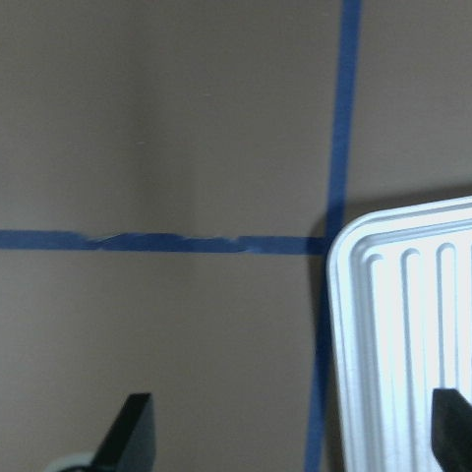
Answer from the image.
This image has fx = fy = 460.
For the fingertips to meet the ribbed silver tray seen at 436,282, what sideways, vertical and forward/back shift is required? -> right: 91 mm, up: 20 mm, forward: 105 mm
